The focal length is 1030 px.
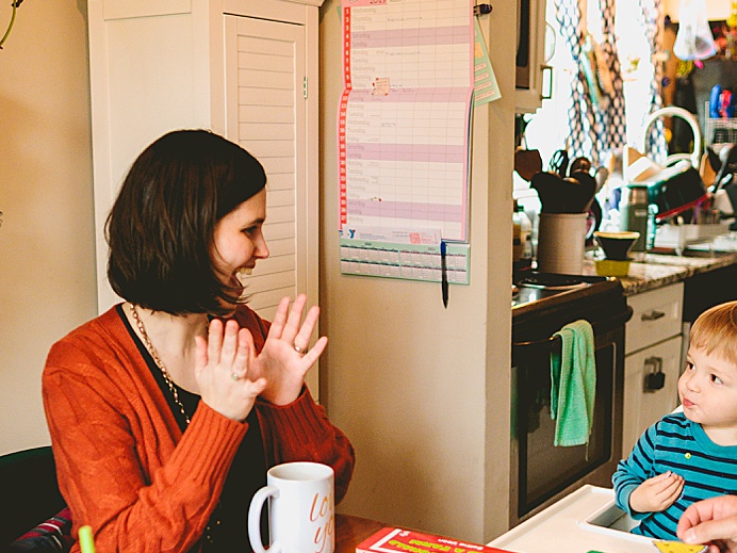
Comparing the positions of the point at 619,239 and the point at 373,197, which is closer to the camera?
the point at 373,197

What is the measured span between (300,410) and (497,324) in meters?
0.98

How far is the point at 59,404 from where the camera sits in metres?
1.51

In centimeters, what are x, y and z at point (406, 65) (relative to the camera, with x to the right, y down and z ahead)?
(9, -51, 257)

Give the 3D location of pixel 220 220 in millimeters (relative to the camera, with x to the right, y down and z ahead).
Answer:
(-236, -89, 1658)

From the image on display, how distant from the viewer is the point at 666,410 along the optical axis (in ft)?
12.8

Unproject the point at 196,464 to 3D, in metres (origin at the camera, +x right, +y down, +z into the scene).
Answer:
(-0.23, 0.25, 1.38)

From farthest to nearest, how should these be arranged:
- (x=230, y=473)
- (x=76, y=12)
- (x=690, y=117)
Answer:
(x=690, y=117), (x=76, y=12), (x=230, y=473)

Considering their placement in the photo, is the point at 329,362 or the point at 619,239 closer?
the point at 329,362

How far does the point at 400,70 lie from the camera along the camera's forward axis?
8.48 feet

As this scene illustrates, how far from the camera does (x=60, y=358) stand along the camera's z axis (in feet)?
5.15

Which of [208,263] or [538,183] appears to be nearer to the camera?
[208,263]

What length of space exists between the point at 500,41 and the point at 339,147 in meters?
0.48

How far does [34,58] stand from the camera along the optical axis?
2.37 meters

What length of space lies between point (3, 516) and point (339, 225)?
4.30 ft

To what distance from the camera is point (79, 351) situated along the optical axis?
158cm

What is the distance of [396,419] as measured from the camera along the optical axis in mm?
2682

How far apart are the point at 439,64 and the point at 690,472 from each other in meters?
1.17

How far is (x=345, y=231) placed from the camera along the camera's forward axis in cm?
272

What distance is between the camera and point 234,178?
167 cm

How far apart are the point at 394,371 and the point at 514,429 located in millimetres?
427

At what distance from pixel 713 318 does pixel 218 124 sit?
1.11 metres

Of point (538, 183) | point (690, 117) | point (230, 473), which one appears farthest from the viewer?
point (690, 117)
